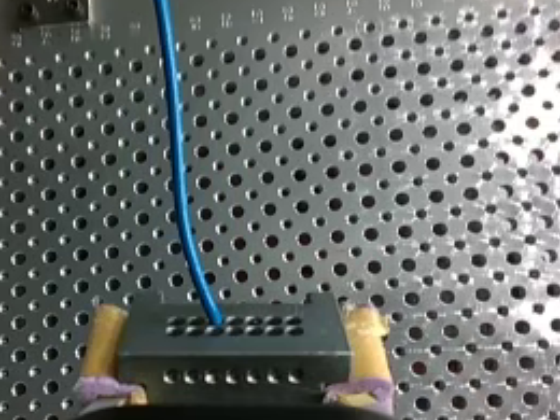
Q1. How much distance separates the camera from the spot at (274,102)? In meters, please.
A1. The spot at (274,102) sits about 0.400 m away.

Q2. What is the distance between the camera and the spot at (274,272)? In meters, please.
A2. Depth: 0.383 m.

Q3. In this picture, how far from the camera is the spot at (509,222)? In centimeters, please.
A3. Its depth is about 38.3 cm.

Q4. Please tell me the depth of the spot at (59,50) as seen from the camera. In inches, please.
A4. Roughly 16.0 in.

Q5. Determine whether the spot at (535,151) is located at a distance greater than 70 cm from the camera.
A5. no

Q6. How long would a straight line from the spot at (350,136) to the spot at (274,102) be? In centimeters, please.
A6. Roughly 5.1 cm in a straight line.

